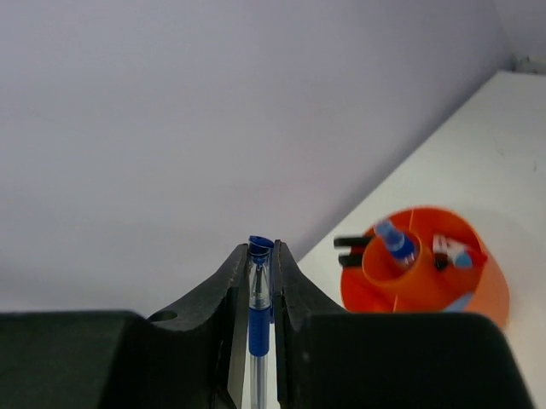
From the camera's viewpoint, the closer of the point at (456, 174) and the point at (241, 228) is the point at (456, 174).
From the camera's viewpoint, the closer of the point at (100, 250) and the point at (234, 258) is the point at (234, 258).
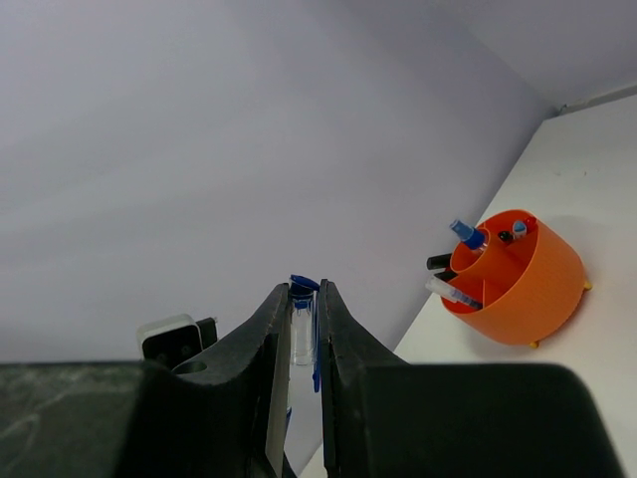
From the camera's viewpoint, the closer of the point at (299, 459) and the point at (172, 95) is the point at (172, 95).
From the camera's viewpoint, the closer of the point at (442, 220) and the point at (617, 116) is the point at (617, 116).
